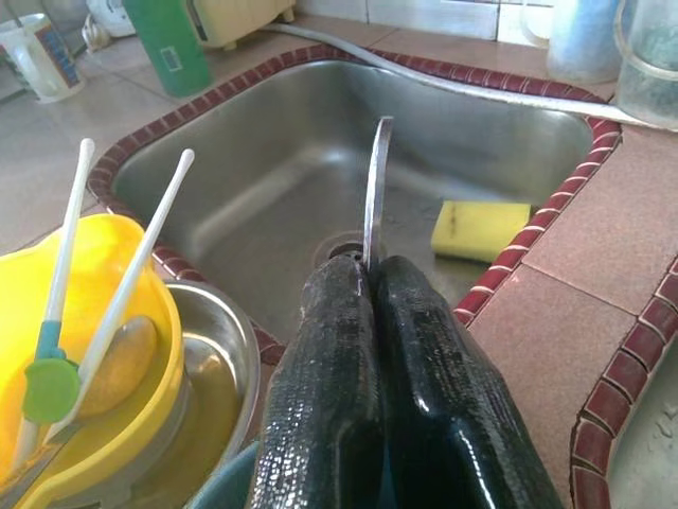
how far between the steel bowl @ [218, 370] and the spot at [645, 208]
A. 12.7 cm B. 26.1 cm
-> B. 26.1 cm
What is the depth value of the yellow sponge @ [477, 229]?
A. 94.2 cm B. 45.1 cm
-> B. 45.1 cm
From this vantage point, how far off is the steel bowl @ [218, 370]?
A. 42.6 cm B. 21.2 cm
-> B. 21.2 cm
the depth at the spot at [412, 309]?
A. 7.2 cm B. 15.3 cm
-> A. 7.2 cm
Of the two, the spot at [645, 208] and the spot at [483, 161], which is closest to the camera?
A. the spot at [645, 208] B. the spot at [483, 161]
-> A. the spot at [645, 208]
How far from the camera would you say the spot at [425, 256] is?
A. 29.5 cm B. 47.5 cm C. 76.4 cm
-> B. 47.5 cm
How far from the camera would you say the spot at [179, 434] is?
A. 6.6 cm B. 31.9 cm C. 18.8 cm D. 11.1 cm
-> C. 18.8 cm
